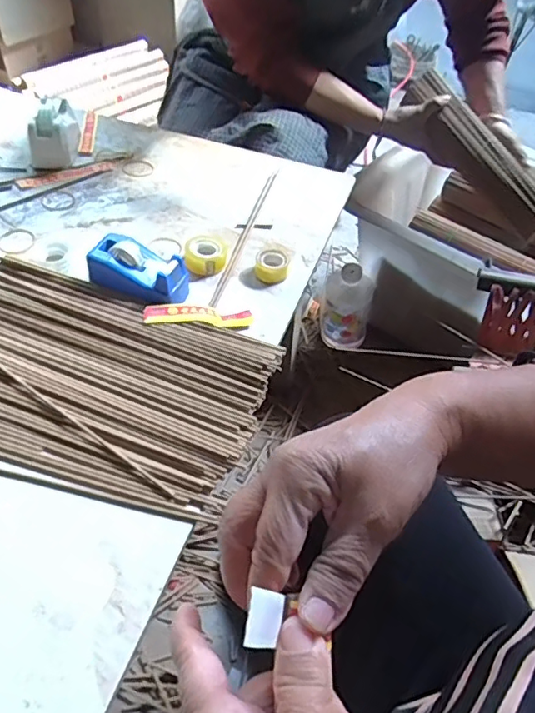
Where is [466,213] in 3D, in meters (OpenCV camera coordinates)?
(0.392, -0.282, 1.086)

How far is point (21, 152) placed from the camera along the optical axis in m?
0.77

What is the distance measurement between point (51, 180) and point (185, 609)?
0.65 metres

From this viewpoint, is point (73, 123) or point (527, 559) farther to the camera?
point (73, 123)

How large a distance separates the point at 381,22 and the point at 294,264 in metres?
0.55

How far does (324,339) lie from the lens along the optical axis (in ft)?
3.77

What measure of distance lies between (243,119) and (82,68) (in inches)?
20.70

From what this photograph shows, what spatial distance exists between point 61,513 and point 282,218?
44.5 centimetres

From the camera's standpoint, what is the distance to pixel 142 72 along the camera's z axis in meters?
1.21

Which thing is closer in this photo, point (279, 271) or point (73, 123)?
point (279, 271)

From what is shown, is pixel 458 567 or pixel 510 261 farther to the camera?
pixel 510 261

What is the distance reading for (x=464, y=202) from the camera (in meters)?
1.08

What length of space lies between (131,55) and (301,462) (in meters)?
1.27

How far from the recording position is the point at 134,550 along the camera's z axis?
41.7 centimetres

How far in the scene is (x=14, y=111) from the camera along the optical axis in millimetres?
834

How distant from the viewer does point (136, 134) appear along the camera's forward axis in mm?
835

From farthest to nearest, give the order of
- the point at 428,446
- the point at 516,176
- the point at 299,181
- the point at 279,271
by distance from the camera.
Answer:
the point at 516,176
the point at 299,181
the point at 279,271
the point at 428,446

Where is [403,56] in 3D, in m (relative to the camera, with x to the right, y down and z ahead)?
(0.509, -1.123, 2.060)

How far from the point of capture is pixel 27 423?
0.48 meters

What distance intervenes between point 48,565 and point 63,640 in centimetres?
5.5

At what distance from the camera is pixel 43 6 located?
1779 millimetres

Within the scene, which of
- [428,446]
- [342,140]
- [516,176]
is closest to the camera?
[428,446]

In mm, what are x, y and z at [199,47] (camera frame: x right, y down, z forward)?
(-122, -554, 989)
